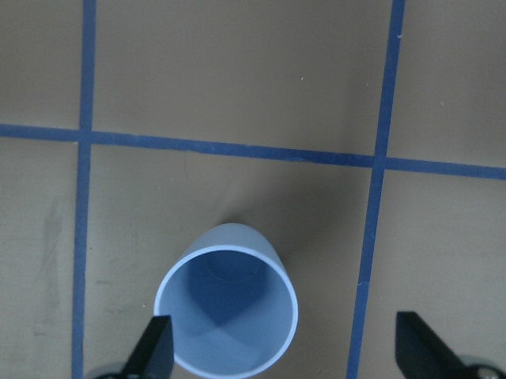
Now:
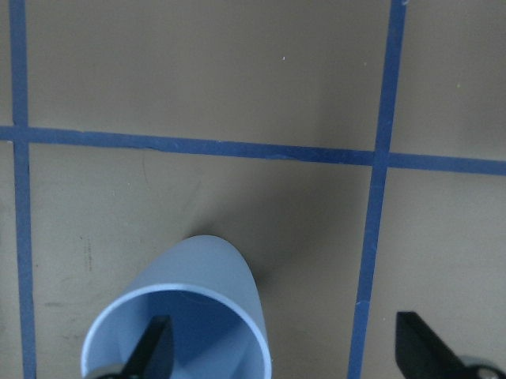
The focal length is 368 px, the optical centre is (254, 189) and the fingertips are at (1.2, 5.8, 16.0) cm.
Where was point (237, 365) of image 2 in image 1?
[261, 330]
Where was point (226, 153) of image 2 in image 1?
[253, 155]
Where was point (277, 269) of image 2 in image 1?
[292, 253]
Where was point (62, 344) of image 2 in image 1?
[108, 317]
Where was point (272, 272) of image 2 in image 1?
[287, 255]
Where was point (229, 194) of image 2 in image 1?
[255, 190]
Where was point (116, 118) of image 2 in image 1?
[165, 124]
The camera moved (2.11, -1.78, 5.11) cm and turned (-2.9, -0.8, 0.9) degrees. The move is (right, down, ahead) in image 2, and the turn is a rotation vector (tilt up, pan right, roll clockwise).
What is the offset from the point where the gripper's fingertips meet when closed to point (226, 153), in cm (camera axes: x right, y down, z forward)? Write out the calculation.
In image 1: (253, 155)
Lens distortion: small
Corrected for the turn = (253, 155) rotated by (2.9, 0.8, -0.9) degrees = (257, 136)
Disparity in x = 257 - 226 = 31 px
Pixels from centre = 257 - 254 = 3 px
Depth = (focal length * move right - pixels from centre * move ahead) / disparity = (368 * 2.11 - 3 * 5.11) / 31 = (776.48 - 15.33) / 31 = 761.15 / 31 = 24.6 cm
Right of the camera = (x - centre x) * depth / focal length = (226 - 254) * 24.6 / 368 = -1.9 cm
Down from the camera = (y - centre y) * depth / focal length = (153 - 189) * 24.6 / 368 = -2.4 cm
From the fingertips = (right, down, depth) - fingertips = (-1.9, -2.4, 24.6) - (1.2, 5.8, 16.0) = (-3.1, -8.2, 8.6) cm
Is that point where the fingertips would close? no
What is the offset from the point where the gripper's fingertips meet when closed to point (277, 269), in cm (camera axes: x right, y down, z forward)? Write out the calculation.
In image 1: (292, 253)
Lens distortion: small
Corrected for the turn = (292, 253) rotated by (2.9, 0.8, -0.9) degrees = (298, 233)
Disparity in y = 233 - 269 = -36 px
Pixels from centre = 233 - 189 = 44 px
Depth = (focal length * move down - pixels from centre * move ahead) / disparity = (368 * (-1.78) - 44 * 5.11) / (-36) = (-655.04 - 224.84) / (-36) = -879.88 / (-36) = 24.4 cm
Right of the camera = (x - centre x) * depth / focal length = (277 - 254) * 24.4 / 368 = 1.5 cm
Down from the camera = (y - centre y) * depth / focal length = (269 - 189) * 24.4 / 368 = 5.3 cm
From the fingertips = (right, down, depth) - fingertips = (1.5, 5.3, 24.4) - (1.2, 5.8, 16.0) = (0.3, -0.5, 8.4) cm
Is that point where the fingertips would close? no
